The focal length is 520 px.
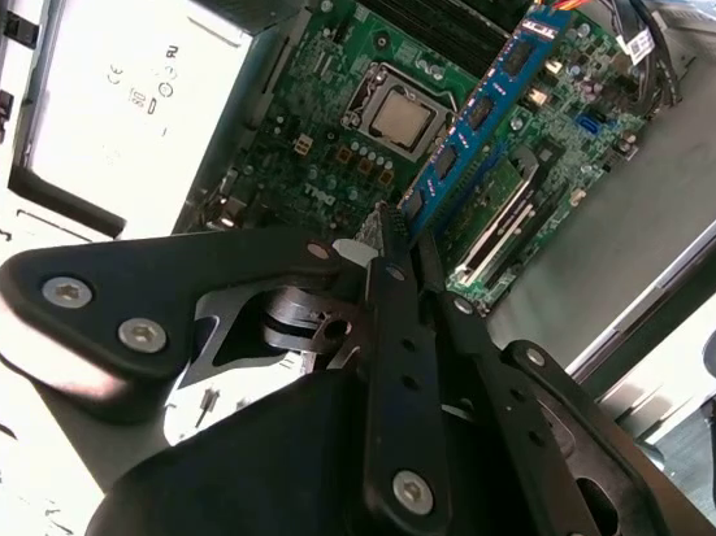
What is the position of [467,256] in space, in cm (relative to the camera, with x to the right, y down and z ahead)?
(7.4, -0.8, 35.2)

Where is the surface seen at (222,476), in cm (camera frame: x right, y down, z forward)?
(-1.7, 2.6, 6.5)

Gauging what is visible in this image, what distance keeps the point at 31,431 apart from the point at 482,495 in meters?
0.069

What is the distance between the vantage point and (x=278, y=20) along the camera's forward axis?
0.288 m

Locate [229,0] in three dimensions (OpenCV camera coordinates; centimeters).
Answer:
(-6.4, -13.3, 25.6)

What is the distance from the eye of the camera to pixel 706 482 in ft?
5.942

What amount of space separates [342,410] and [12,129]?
0.237m

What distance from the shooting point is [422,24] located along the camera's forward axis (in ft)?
1.119

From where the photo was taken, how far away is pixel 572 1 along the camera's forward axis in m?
0.302

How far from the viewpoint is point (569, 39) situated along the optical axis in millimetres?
346

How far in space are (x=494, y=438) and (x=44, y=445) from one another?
69 millimetres

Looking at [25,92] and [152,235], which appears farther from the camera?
[152,235]

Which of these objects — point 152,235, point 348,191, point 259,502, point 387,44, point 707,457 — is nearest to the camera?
point 259,502

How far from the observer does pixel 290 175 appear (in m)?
0.403

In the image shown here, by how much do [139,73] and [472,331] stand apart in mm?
198

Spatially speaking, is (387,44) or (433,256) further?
(387,44)

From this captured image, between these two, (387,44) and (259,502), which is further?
(387,44)

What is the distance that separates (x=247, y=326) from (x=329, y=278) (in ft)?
0.067

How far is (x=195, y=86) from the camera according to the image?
235mm

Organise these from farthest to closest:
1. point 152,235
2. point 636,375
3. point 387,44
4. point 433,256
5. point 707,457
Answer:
point 707,457 → point 636,375 → point 387,44 → point 152,235 → point 433,256

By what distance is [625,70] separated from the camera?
352mm

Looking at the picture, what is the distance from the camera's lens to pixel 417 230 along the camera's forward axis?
0.518ft

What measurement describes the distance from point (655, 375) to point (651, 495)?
48.3 cm
